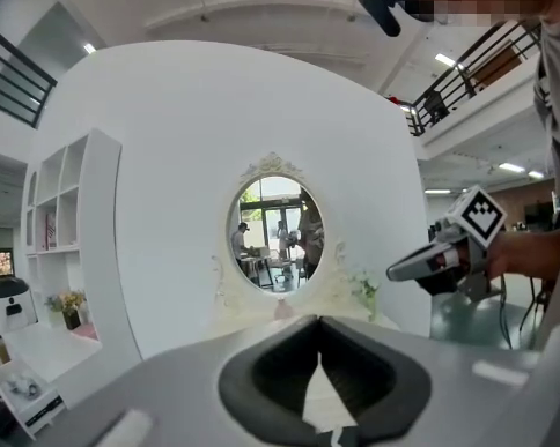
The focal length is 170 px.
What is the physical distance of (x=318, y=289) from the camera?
77.5 centimetres

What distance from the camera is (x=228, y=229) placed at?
2.710 ft

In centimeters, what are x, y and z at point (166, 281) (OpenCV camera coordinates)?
(-60.8, 29.5, 84.1)

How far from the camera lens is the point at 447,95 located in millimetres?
1887

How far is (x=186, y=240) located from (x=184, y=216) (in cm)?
12.0

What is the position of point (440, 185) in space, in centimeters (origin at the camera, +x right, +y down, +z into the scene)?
(427.5, -110.1, 346.7)

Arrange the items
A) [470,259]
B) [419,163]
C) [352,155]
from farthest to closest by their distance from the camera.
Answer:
[419,163] > [352,155] > [470,259]

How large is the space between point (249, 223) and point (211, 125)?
1.888 ft

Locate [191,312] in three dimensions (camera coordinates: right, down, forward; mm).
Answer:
(-474, 454, 826)

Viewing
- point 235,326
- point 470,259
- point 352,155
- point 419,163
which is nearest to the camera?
point 470,259

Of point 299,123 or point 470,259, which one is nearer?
point 470,259

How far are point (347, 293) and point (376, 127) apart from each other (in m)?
0.989

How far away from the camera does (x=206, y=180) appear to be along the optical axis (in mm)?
848

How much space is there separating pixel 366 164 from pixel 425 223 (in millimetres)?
538

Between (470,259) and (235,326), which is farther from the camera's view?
(235,326)

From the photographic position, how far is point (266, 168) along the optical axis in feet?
2.661

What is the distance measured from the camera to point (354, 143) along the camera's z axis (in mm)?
859

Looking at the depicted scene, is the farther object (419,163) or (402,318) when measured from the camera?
(419,163)

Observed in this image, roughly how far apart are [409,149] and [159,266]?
162.8 centimetres

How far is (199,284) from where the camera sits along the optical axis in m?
0.823

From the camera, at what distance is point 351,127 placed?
34.28 inches

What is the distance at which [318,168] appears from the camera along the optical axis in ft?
2.732

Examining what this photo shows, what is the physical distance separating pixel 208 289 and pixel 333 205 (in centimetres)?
73.8
